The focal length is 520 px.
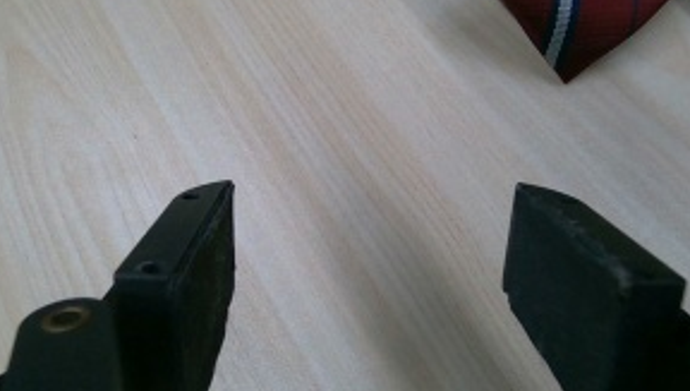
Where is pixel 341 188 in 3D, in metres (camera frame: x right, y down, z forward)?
(-0.001, -0.002, 0.154)

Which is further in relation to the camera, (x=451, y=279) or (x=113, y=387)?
(x=451, y=279)

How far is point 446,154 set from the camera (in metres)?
0.151

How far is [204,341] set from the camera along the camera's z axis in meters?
0.080

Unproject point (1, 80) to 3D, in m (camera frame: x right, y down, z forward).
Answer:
(-0.126, -0.042, 0.182)

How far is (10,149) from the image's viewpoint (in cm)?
17.5

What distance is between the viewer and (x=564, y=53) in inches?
5.66

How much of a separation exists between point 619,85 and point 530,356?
7.8 centimetres

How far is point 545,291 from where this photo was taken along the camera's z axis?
88 millimetres

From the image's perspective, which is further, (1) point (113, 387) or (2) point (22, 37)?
(2) point (22, 37)

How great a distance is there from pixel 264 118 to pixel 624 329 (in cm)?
11.9

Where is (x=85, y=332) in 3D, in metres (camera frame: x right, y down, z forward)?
(-0.032, 0.017, 0.063)

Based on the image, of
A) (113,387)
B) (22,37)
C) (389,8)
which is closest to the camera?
(113,387)

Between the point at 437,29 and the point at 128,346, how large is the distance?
0.129 metres

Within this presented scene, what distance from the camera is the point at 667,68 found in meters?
0.147

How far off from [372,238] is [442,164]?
0.029 metres

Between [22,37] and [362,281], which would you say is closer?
[362,281]

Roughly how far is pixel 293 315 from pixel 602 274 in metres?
0.094

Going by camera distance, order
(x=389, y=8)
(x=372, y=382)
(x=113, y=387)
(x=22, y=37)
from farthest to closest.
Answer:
1. (x=22, y=37)
2. (x=389, y=8)
3. (x=372, y=382)
4. (x=113, y=387)

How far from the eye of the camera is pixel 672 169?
141 millimetres

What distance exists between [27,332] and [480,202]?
0.378 feet

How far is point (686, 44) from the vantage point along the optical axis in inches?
5.79

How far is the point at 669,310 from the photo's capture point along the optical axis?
0.223 ft
